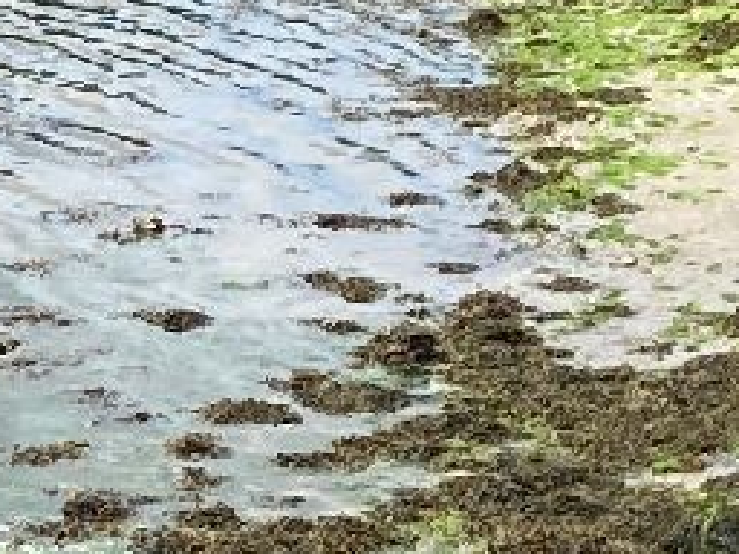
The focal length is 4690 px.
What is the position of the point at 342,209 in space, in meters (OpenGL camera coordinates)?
(-0.13, 0.32, -21.88)

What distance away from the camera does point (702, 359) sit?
19222 millimetres

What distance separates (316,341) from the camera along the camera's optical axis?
777 inches

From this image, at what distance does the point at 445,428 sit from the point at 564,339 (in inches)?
53.2

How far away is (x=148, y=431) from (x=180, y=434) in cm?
14

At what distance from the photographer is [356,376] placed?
756 inches

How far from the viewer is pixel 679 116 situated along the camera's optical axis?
76.5 ft

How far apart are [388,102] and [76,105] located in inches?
64.0

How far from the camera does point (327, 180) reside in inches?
883

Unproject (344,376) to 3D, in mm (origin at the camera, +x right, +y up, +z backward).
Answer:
(-103, -407, -19224)

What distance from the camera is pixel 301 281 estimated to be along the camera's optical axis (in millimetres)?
20602

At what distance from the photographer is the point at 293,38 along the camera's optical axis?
2555 cm

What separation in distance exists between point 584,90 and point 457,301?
405cm

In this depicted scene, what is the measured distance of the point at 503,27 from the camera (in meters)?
25.8

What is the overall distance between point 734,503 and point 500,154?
5.80 metres

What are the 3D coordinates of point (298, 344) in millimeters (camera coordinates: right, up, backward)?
(-299, -284, -19680)

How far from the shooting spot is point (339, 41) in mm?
25530
